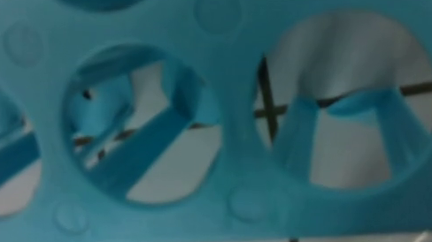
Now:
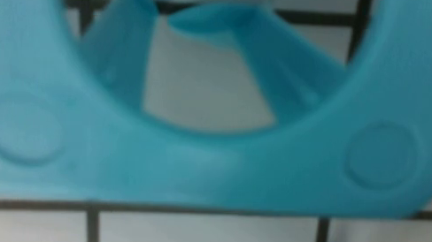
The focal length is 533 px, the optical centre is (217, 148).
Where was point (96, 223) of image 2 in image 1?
out of view
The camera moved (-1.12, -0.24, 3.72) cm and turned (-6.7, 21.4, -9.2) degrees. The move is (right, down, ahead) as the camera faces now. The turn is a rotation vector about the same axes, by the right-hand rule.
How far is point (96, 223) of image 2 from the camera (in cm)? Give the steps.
Match in image 1: out of view, so can't triangulate
Estimated depth ~ 12.6 cm
